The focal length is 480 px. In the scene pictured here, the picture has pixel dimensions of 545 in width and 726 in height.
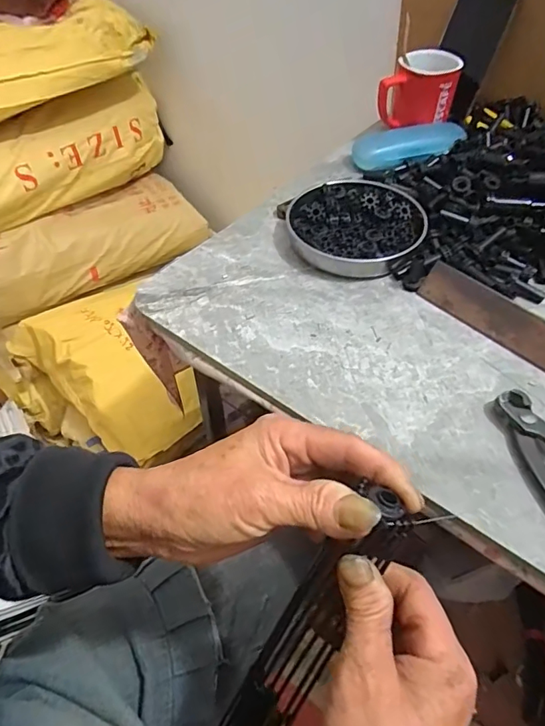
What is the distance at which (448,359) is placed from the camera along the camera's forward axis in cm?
41.8

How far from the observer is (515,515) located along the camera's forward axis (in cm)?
32.8

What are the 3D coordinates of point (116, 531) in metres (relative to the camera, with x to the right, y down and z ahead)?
(-0.080, 0.087, 0.250)

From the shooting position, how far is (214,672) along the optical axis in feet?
1.41

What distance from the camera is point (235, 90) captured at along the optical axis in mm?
1341

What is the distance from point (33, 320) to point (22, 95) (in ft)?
1.44

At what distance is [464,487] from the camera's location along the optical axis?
34.1 cm

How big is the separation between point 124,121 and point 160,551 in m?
1.17

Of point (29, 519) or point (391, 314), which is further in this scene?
point (391, 314)

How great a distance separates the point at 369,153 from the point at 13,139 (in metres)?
0.77

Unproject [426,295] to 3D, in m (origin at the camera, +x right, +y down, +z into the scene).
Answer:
(0.147, -0.065, 0.464)

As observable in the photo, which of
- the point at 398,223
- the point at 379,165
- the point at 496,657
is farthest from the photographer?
the point at 496,657

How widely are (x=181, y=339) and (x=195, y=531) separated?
0.23m

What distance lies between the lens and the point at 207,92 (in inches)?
53.09

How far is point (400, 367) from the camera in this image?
41.0cm

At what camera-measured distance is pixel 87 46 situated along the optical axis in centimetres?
95.8

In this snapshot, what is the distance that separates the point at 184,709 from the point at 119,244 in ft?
3.19

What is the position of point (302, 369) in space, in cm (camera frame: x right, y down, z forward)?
(2.6, 0.5, 41.0)

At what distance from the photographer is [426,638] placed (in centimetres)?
22.3

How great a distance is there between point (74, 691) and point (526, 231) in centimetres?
57.8

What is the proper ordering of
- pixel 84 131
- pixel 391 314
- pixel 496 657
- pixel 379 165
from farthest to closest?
pixel 84 131 > pixel 496 657 > pixel 379 165 > pixel 391 314

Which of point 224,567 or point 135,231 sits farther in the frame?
point 135,231

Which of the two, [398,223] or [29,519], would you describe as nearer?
[29,519]
